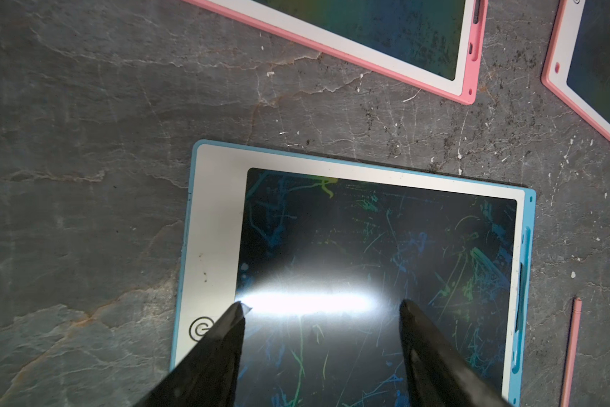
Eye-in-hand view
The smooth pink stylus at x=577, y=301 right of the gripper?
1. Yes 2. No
1
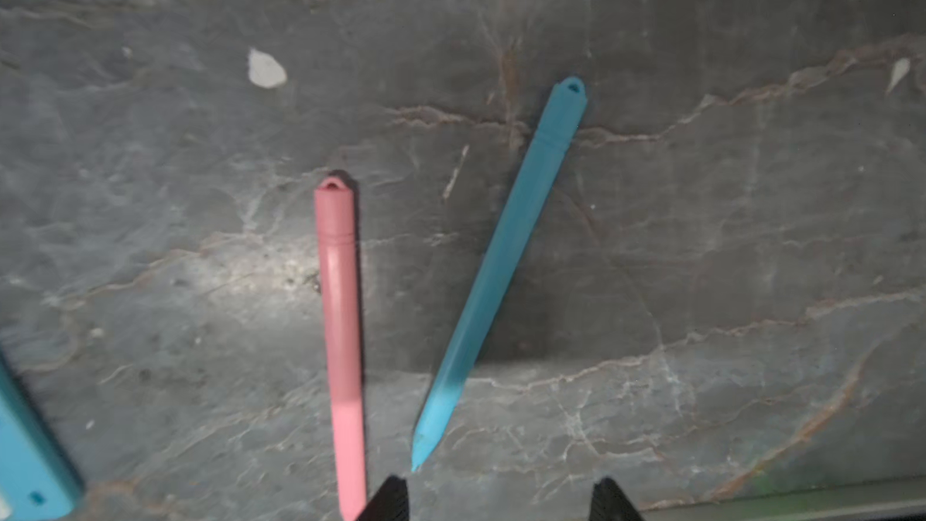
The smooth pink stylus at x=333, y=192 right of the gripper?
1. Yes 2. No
2
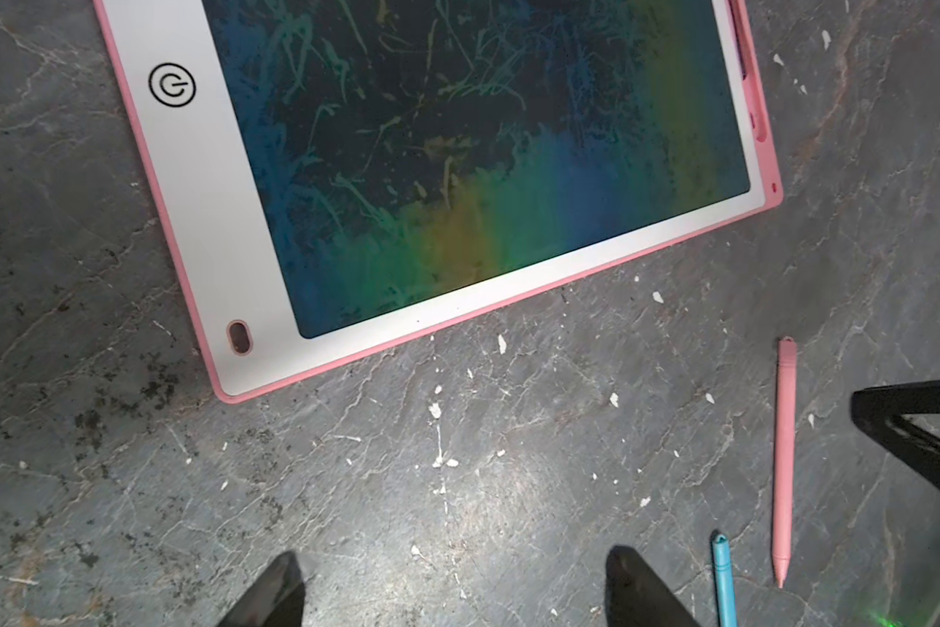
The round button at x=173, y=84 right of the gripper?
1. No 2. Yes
1
